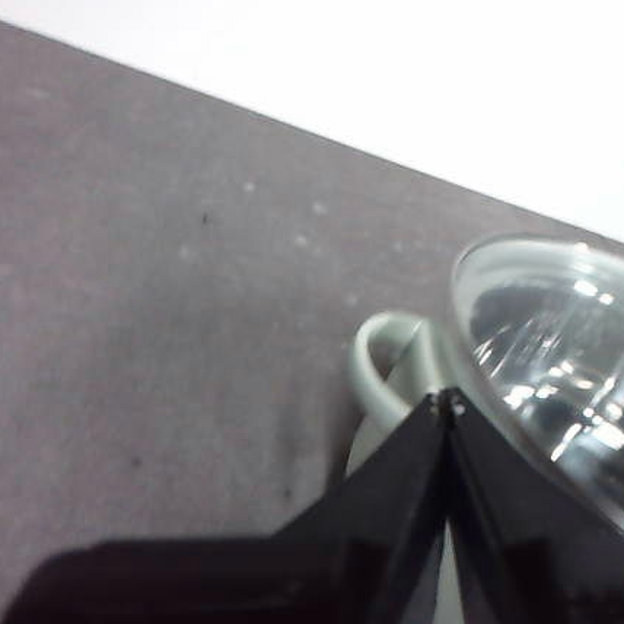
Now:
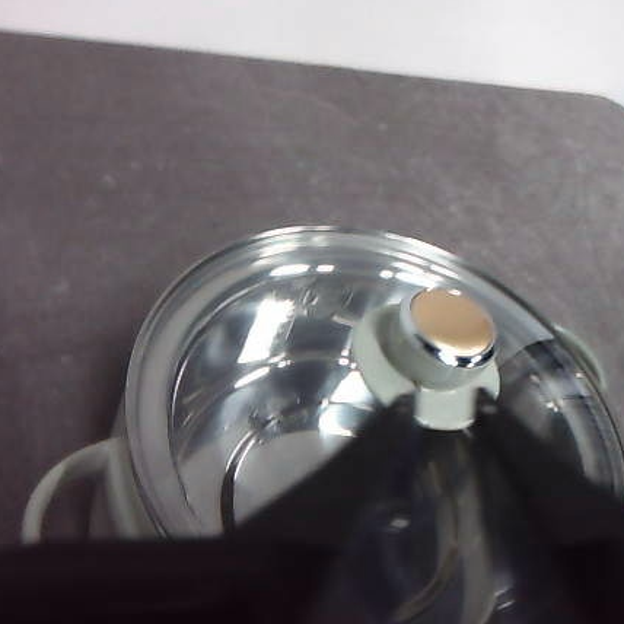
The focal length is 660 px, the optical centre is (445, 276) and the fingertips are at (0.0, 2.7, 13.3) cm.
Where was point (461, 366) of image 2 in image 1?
out of view
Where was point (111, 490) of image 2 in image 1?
[418, 360]
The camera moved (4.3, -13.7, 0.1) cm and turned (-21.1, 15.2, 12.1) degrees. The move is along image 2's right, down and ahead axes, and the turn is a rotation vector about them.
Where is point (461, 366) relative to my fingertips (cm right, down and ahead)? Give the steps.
Match in image 1: out of view, so can't triangulate
Estimated depth ≈ 27.3 cm
Right of the camera = (x - centre x) · depth / focal length = (461 - 445) · 27.3 / 660 = 0.7 cm
Down from the camera = (y - centre y) · depth / focal length = (366 - 276) · 27.3 / 660 = 3.7 cm
From the fingertips = (right, down, depth) - fingertips = (0.7, 3.7, 27.3) - (0.0, 2.7, 13.3) = (0.7, 1.0, 14.0) cm
Is that point where the fingertips would close? no
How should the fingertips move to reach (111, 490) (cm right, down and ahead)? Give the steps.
Match in image 1: (418, 360)
Lens distortion: small
Corrected for the turn = (418, 360) rotated by (21.1, -15.2, -12.1) degrees = (226, 136)
Disparity in y = 136 - 490 = -354 px
Pixels from centre = 136 - 276 = -140 px
Depth = (focal length · move down - pixels from centre · move ahead) / disparity = (660 · (-13.7) - (-140) · 0.1) / (-354) = (-9042 - (-14)) / (-354) = -9028 / (-354) = 25.5 cm
Right of the camera = (x - centre x) · depth / focal length = (111 - 445) · 25.5 / 660 = -12.9 cm
Down from the camera = (y - centre y) · depth / focal length = (490 - 276) · 25.5 / 660 = 8.3 cm
From the fingertips = (right, down, depth) - fingertips = (-12.9, 8.3, 25.5) - (0.0, 2.7, 13.3) = (-12.9, 5.6, 12.2) cm
Is that point where the fingertips would close? no
